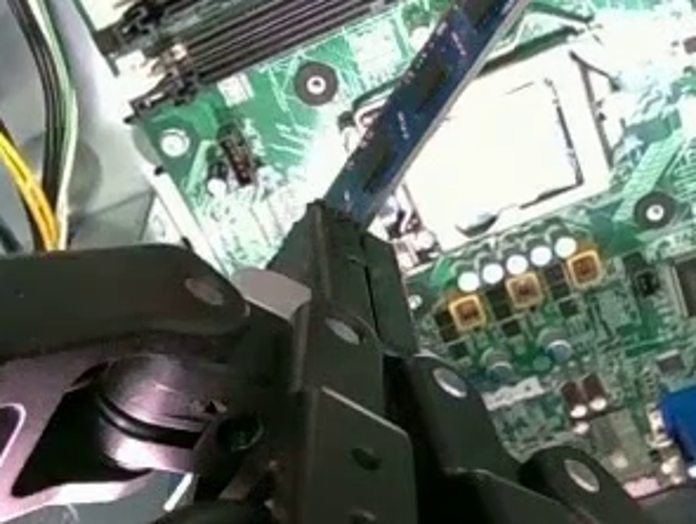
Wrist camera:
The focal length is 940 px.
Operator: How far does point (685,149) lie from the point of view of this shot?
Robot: 0.275 meters
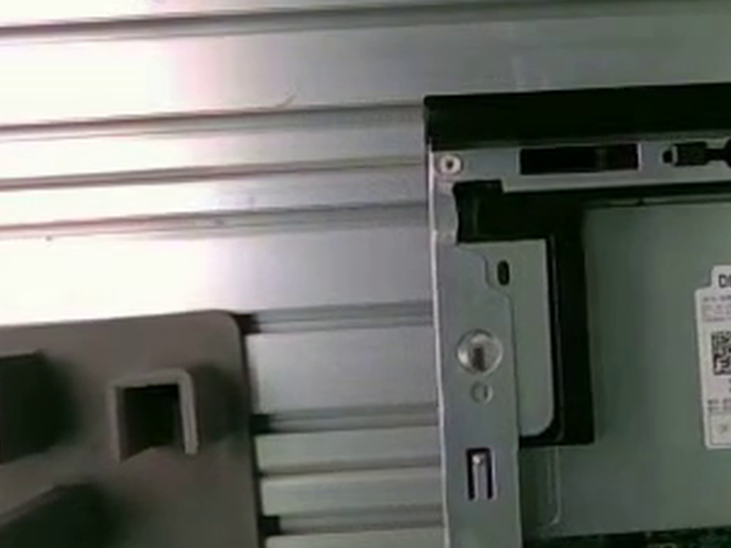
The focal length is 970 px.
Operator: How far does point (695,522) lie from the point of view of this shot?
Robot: 0.218 meters
